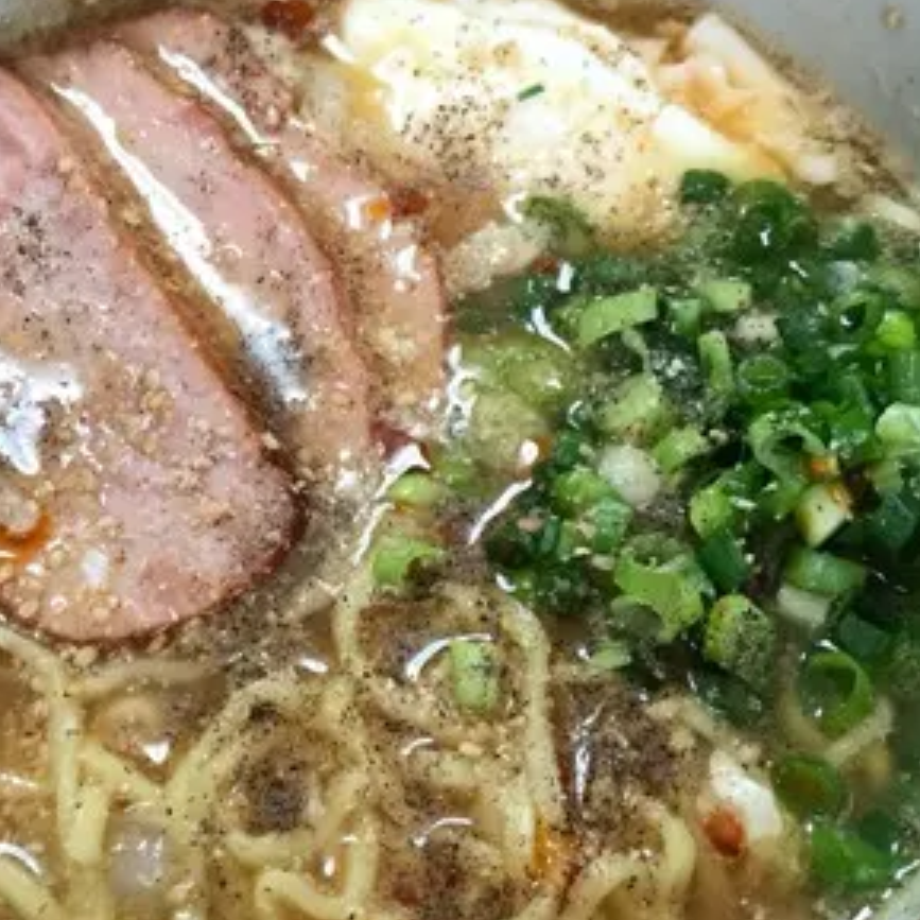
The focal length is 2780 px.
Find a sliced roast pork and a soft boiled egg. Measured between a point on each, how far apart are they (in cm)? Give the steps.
Sliced roast pork: pixel (39, 364), depth ≈ 34.2 cm
Soft boiled egg: pixel (520, 103), depth ≈ 35.9 cm
Offset across the image ≈ 7.0 cm
Depth offset = 35.9 - 34.2 = 1.7 cm
Straight-line distance = √(offset across the image² + depth offset²) = √(7.0² + 1.7²) = 7.2 cm
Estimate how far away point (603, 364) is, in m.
0.340
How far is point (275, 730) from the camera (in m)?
0.319
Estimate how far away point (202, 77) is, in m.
0.365
